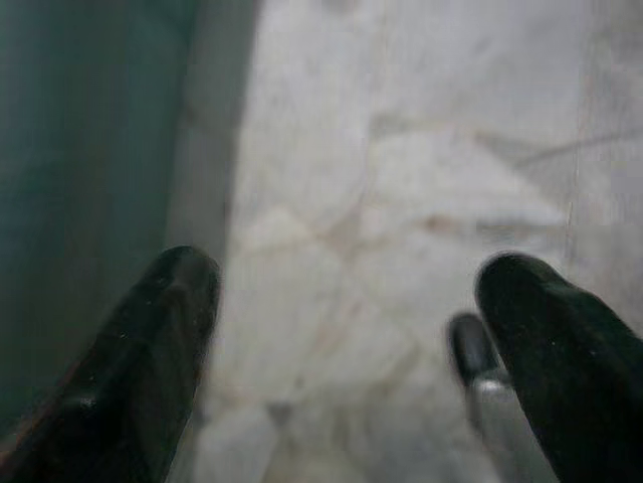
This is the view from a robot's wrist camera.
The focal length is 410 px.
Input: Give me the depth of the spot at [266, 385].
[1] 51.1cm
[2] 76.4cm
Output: 2
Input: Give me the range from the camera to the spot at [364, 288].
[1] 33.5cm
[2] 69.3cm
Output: 2
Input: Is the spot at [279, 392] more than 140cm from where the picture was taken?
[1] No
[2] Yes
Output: 1
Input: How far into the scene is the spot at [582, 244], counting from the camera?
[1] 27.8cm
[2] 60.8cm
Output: 2
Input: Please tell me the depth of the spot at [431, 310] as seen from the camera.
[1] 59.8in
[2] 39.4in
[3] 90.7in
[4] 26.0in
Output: 4
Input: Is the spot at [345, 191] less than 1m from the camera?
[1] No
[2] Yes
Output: 2
